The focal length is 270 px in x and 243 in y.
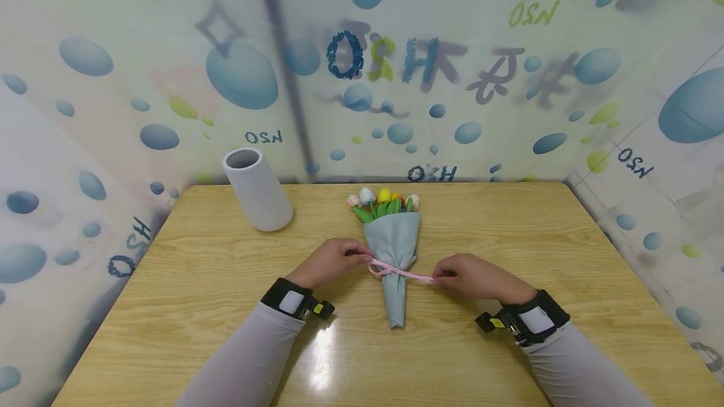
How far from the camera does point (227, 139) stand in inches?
23.52

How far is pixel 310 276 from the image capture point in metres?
0.42

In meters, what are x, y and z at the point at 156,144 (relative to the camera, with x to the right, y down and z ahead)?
(-0.453, -0.140, 0.577)

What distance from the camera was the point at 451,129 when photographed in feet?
1.95

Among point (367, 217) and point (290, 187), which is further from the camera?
point (290, 187)

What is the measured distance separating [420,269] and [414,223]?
10.3 centimetres

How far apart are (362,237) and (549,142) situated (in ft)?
1.54

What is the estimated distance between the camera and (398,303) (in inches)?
18.25

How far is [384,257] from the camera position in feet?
1.68

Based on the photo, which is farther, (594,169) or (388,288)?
(594,169)

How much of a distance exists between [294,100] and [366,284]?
420mm

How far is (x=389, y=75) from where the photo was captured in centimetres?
50.5

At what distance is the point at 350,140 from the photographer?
0.62m

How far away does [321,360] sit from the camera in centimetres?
161.9

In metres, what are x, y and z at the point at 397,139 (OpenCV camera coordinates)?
(0.068, -0.162, 0.623)

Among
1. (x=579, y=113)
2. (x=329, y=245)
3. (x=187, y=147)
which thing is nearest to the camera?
(x=329, y=245)

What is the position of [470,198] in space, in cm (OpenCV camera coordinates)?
(25.7, -1.2, 67.2)

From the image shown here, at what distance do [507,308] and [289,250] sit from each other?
0.41 m

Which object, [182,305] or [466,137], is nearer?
[182,305]

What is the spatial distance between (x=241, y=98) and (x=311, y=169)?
0.23 m

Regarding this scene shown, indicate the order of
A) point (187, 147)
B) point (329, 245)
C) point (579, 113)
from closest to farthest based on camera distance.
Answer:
1. point (329, 245)
2. point (579, 113)
3. point (187, 147)

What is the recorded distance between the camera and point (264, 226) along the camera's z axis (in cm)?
56.9

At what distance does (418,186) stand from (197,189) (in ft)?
1.87
